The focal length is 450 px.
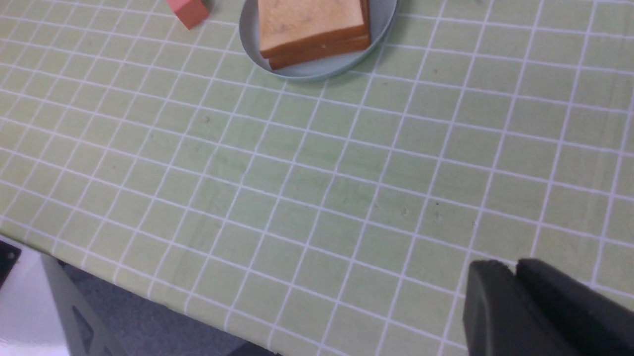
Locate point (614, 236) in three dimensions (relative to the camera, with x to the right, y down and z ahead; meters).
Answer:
(0.232, 0.041, 0.363)

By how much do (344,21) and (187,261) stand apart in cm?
29.4

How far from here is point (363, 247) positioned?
417mm

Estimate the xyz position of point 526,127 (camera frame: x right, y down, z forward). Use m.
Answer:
(0.184, -0.054, 0.415)

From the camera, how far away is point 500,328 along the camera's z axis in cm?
8.5

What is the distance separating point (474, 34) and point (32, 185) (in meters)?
0.547

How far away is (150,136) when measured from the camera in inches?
21.03

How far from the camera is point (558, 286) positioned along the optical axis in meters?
0.094

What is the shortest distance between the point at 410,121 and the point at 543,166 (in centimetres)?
12.8

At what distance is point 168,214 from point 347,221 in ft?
0.656

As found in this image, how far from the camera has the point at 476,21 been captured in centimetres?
47.0

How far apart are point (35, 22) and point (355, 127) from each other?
547 mm

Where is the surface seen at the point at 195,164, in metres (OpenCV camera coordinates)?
(-0.146, -0.024, 0.502)

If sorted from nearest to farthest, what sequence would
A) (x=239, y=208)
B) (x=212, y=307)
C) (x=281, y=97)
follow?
(x=212, y=307) < (x=239, y=208) < (x=281, y=97)

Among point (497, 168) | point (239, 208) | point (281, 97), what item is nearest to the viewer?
point (497, 168)

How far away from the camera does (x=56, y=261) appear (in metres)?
0.517

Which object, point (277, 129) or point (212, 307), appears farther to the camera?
point (277, 129)

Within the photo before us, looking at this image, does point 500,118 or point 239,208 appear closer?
point 500,118

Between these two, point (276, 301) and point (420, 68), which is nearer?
point (276, 301)

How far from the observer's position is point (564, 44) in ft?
1.424

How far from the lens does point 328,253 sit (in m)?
0.424

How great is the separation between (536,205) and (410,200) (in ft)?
0.352

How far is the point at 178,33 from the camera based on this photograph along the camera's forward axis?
583 millimetres
